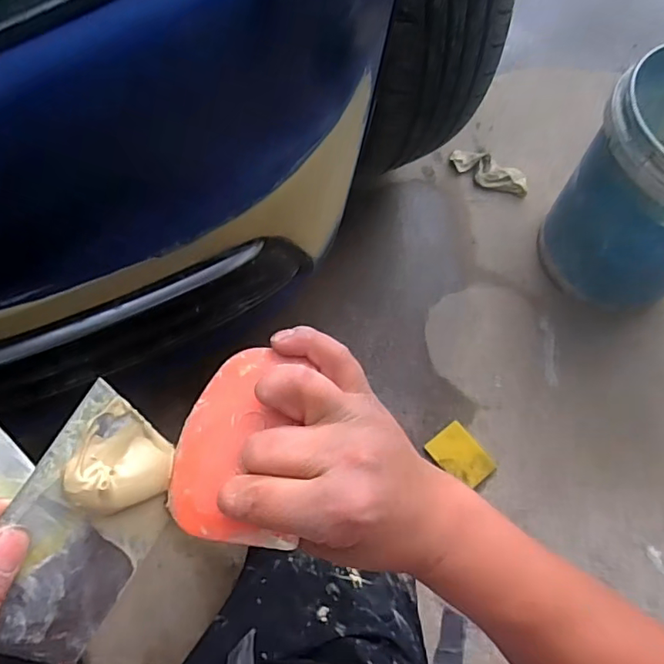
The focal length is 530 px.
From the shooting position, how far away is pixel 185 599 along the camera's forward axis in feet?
2.66

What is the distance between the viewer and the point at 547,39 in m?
1.32

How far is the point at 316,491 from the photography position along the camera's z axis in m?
0.26

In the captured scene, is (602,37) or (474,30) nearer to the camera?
(474,30)

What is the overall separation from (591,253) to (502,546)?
2.370ft

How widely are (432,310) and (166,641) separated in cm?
69.0

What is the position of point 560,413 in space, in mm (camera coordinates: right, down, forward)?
(390, 139, 908)

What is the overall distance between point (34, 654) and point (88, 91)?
1.061 feet

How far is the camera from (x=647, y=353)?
0.95 meters

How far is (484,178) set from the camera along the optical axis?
110.1 centimetres

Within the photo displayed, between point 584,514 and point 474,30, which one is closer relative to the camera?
point 474,30

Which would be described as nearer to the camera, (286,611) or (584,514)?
(286,611)

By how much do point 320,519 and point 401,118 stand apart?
0.66 metres

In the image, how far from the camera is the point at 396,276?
1.01 metres

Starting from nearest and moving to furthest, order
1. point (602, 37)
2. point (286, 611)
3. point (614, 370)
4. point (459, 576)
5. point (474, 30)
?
point (459, 576) → point (286, 611) → point (474, 30) → point (614, 370) → point (602, 37)

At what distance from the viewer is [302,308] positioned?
3.111 feet

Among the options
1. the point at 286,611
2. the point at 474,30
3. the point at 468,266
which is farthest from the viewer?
the point at 468,266

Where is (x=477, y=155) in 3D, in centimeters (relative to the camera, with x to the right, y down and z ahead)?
(30.7, -37.0, 111.7)

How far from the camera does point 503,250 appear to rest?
41.53 inches

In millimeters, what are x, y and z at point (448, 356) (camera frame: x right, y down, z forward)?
(213, 44, 972)

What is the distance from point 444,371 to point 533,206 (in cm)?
41.2

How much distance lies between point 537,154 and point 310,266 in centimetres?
74.3

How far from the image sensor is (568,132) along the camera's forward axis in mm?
1105
